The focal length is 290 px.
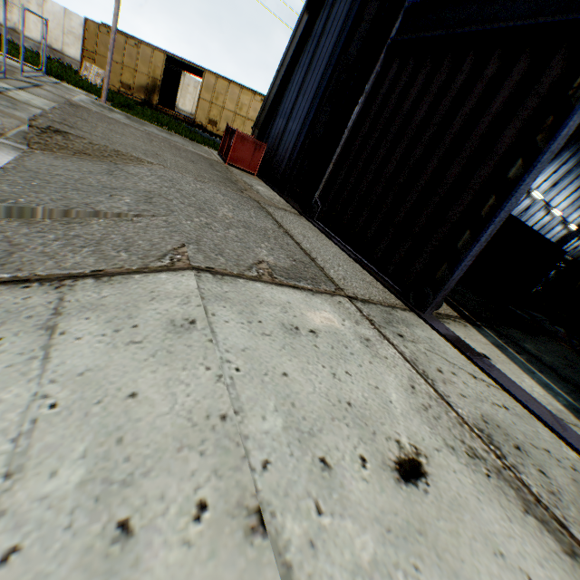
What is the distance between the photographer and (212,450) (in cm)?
154

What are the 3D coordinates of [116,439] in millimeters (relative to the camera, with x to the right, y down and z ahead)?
(-909, 781, 1519)

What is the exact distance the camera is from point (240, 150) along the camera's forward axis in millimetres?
10438

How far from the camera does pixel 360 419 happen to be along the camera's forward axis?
215cm

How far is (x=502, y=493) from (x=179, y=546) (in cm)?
226

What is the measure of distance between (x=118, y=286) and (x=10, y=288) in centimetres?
78

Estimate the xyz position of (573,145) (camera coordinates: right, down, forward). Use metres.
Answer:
(18.28, -9.33, 18.72)

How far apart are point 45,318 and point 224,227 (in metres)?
2.76

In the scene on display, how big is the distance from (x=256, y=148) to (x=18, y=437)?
10.9m

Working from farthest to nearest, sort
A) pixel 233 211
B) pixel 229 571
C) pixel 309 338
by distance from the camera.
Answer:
pixel 233 211, pixel 309 338, pixel 229 571

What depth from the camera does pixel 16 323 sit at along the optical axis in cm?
207

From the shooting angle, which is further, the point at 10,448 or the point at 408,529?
the point at 408,529

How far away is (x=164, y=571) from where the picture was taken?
114 cm

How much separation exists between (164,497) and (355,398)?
1.50 meters

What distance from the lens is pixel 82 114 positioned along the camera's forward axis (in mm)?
7273

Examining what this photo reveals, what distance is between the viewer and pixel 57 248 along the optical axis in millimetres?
2957

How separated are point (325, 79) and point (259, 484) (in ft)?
35.0

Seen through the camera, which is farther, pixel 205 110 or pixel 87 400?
pixel 205 110

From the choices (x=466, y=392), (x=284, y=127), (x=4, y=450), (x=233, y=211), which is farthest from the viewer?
(x=284, y=127)

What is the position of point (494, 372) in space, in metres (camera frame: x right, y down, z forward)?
(2.82, 1.14, 4.00)

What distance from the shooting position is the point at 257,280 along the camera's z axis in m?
3.42

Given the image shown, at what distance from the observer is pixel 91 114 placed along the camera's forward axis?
7.78 m

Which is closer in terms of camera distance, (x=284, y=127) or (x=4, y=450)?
(x=4, y=450)
